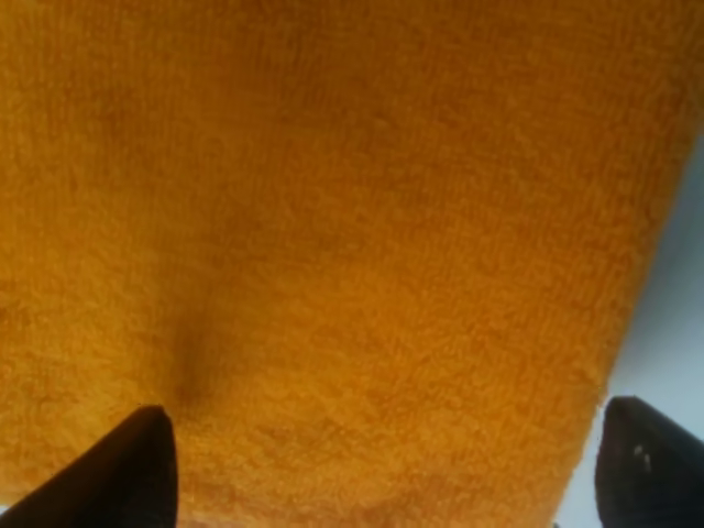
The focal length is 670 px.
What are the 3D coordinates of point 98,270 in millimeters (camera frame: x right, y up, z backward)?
(-48, -2, -127)

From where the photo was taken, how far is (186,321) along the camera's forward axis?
130mm

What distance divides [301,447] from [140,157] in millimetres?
65

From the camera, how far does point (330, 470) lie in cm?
13.7

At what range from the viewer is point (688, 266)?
4.88 inches

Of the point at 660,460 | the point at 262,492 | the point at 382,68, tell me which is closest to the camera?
the point at 660,460

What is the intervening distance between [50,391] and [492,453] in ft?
0.290

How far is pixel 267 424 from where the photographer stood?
0.135m

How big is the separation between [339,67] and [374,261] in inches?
1.38

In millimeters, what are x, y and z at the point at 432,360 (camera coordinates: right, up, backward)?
(16, -19, -129)

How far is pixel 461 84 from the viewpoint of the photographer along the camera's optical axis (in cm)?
11.4

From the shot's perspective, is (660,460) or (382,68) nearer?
(660,460)

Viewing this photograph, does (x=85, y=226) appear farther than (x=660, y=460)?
Yes

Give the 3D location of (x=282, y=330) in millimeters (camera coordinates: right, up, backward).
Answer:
(-13, -14, -129)

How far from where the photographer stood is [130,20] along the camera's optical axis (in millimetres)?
114

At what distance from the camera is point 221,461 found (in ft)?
0.450

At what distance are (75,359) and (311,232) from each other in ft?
0.176

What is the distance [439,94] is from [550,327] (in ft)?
0.154

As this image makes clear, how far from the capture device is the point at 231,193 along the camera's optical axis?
12.3 cm

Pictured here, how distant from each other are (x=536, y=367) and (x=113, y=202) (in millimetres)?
84

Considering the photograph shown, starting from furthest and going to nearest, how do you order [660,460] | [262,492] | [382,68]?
[262,492]
[382,68]
[660,460]

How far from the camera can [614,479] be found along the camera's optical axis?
0.345 ft
